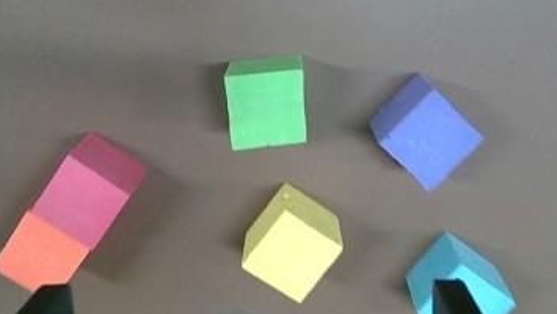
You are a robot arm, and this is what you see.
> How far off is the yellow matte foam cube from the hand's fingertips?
roughly 0.335 m
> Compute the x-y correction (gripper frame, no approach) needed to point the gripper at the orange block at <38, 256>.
left by 0.196 m, down by 0.132 m
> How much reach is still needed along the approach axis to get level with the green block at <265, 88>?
roughly 0.300 m
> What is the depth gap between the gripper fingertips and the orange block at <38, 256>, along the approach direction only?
roughly 0.317 m
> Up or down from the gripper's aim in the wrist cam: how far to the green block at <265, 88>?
up by 0.009 m
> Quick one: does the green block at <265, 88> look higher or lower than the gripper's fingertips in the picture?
higher
